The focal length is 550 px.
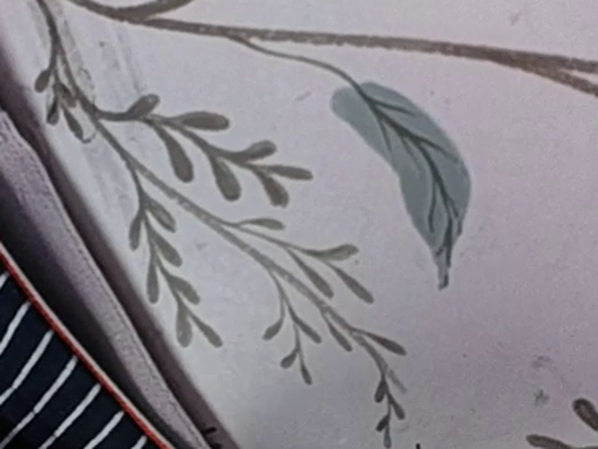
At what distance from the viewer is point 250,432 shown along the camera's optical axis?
0.285 feet

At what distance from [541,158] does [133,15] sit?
2.28 inches

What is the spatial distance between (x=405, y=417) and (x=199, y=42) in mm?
61

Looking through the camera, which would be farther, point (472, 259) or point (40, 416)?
point (40, 416)

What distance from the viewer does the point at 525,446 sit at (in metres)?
0.07

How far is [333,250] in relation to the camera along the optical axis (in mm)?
73

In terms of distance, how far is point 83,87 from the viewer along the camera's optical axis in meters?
0.08

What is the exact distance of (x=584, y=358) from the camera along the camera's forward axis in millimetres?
65

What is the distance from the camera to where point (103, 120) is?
0.08 m

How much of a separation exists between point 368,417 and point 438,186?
3.7 cm

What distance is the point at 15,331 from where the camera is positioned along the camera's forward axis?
3.62 inches

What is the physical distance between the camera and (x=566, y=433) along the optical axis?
2.71 inches

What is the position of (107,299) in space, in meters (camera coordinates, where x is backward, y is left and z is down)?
(-0.087, 0.032, 0.012)

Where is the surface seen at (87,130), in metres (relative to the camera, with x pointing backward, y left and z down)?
(-0.081, 0.033, -0.015)

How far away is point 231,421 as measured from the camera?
88mm

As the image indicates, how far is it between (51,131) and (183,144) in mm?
25

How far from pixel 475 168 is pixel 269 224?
1.13 inches

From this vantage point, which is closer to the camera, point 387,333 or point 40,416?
point 387,333

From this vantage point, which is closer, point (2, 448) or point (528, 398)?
point (528, 398)

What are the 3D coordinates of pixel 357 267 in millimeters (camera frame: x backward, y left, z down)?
(-73, -8, 6)

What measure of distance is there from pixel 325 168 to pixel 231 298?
0.081 ft
